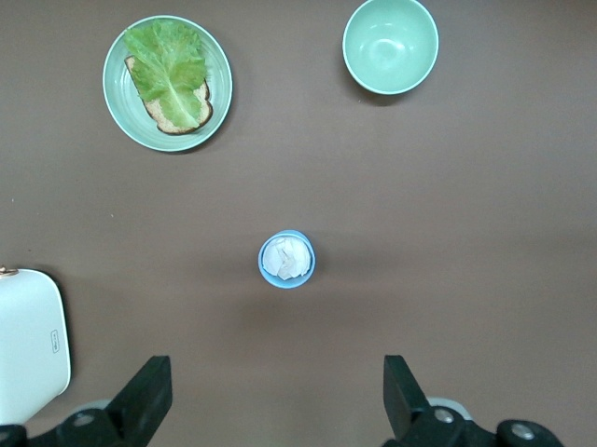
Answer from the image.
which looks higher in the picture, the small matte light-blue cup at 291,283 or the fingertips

the small matte light-blue cup at 291,283

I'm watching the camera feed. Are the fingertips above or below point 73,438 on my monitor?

above

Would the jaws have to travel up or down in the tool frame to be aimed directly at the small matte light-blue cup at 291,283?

down

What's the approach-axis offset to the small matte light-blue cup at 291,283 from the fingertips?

0.350m

